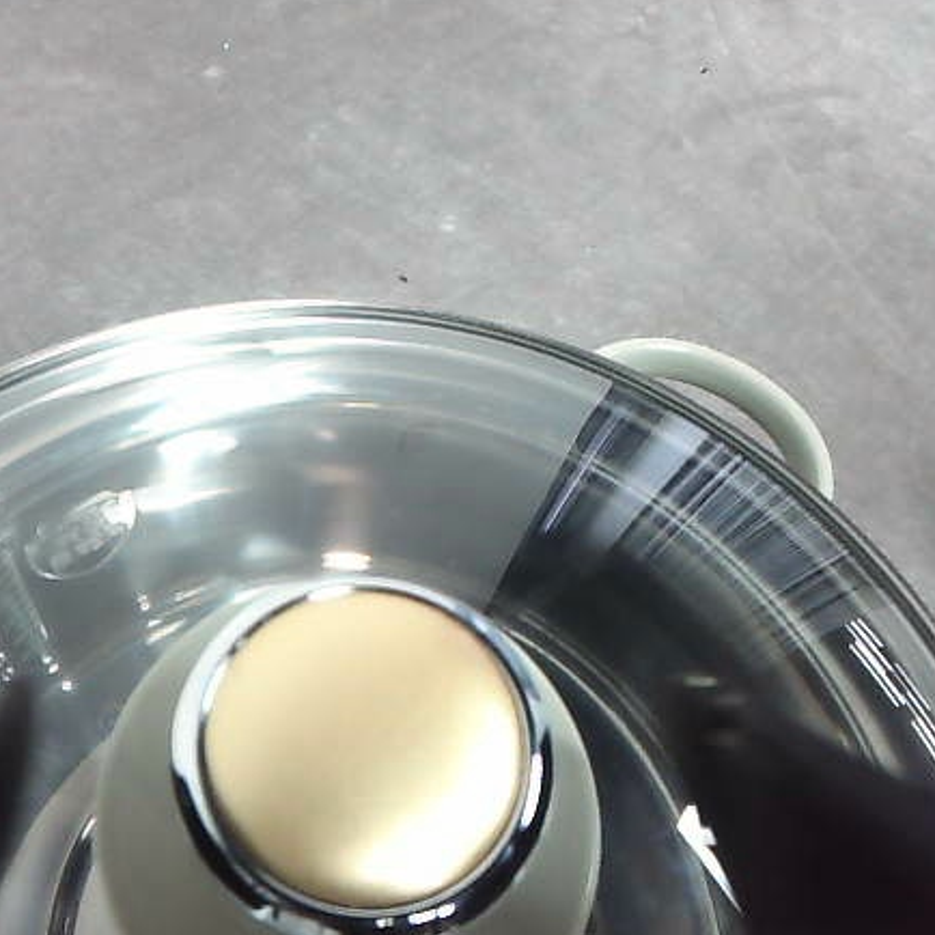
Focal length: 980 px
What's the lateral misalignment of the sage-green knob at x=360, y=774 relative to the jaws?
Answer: right 0.1 centimeters
